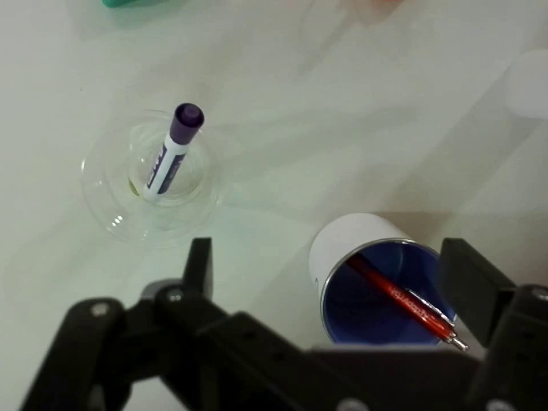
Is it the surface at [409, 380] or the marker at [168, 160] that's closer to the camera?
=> the surface at [409, 380]
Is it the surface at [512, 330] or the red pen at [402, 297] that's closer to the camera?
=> the surface at [512, 330]
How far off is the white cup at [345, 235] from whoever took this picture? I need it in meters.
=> 0.316 meters
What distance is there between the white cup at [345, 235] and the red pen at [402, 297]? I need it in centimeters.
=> 6.3 centimeters
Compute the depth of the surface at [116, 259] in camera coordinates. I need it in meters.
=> 0.357 meters
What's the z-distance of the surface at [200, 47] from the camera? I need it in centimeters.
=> 32.4 centimeters
